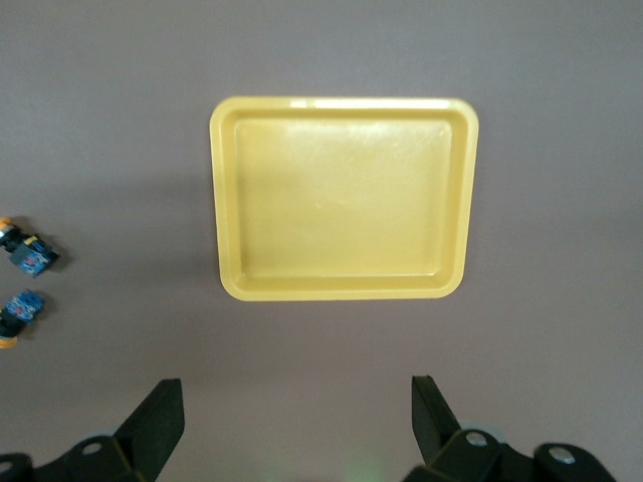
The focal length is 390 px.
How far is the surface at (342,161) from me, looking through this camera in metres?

0.512 metres

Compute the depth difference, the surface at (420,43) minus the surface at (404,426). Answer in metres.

-0.155 metres

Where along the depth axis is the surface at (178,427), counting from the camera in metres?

0.144 metres

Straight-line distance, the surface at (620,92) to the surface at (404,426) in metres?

0.571 metres

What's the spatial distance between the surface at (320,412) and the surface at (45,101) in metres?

0.577 metres

